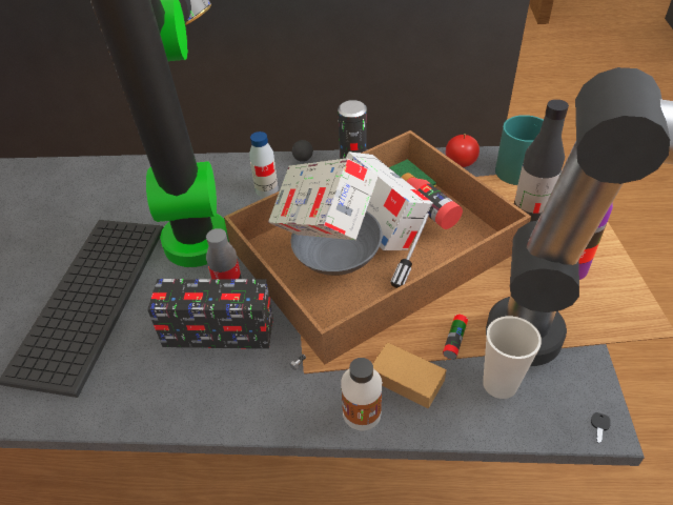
Of the box at (409, 375) and the ball at (302, 150), the one sitting further away is the ball.
Taking depth into account, the point at (414, 430) and the ball at (302, 150) are 61.0 centimetres apart.
The straight-line distance between the box at (409, 375) and the bottle at (361, 395) is 10.7 centimetres.
The camera is separated from the battery at (455, 337) by 91.3 centimetres.
Of the point at (245, 234) and the bottle at (361, 395), the more distant from the viewpoint is the point at (245, 234).
The depth of the point at (376, 211) is 103.1 centimetres.
Between the point at (536, 210) and the point at (414, 430), the one that lies farther from the camera is the point at (536, 210).
